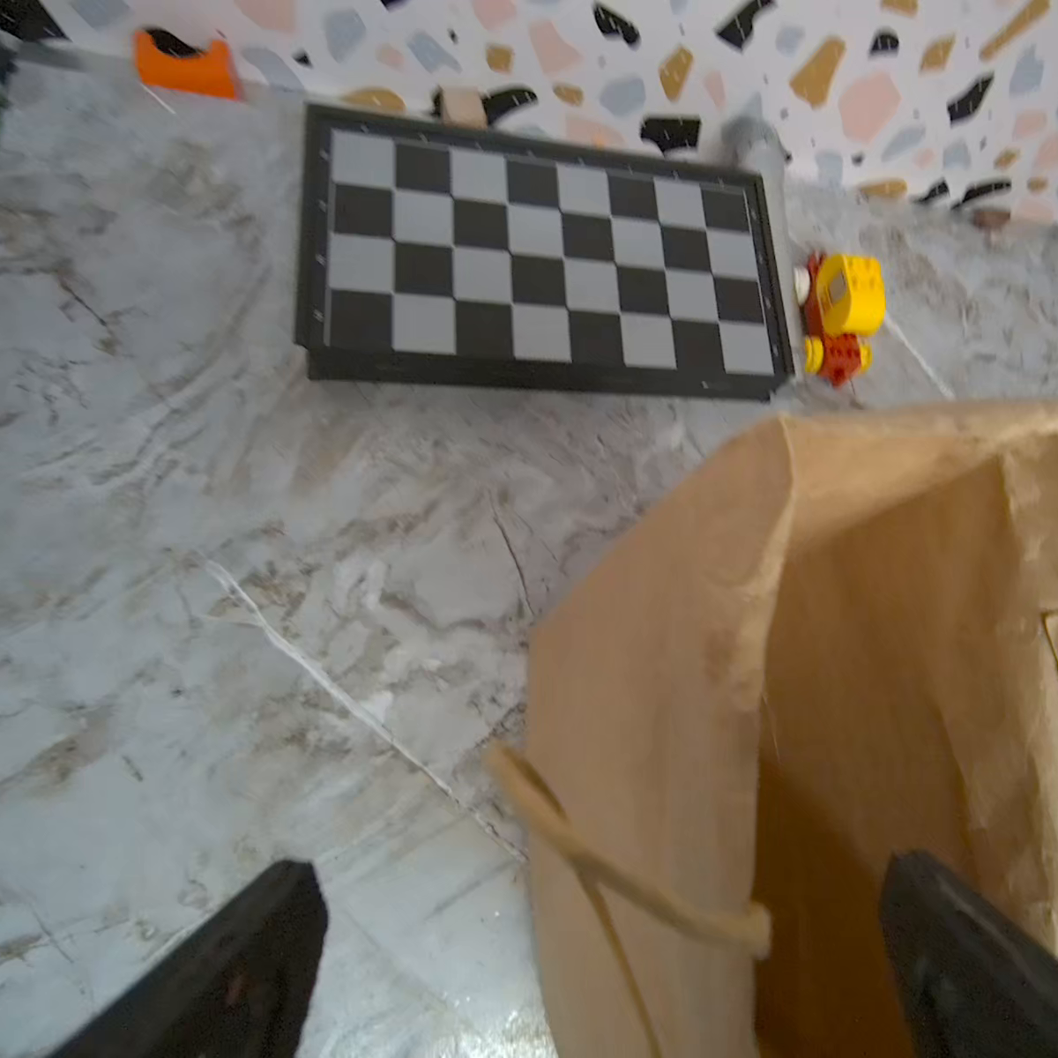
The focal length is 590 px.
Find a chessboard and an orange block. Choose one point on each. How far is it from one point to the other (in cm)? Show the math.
Chessboard: pixel (500, 258), depth: about 41.6 cm
Orange block: pixel (199, 75), depth: about 42.9 cm
Gap in the image plane: about 25.6 cm
Depth gap = 42.9 - 41.6 = 1.3 cm
Distance = sqrt(gap in the image plane^2 + depth gap^2) = sqrt(25.6^2 + 1.3^2) = 25.6 cm
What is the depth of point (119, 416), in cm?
37.1
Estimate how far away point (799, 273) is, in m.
0.51
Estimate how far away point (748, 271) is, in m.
0.47
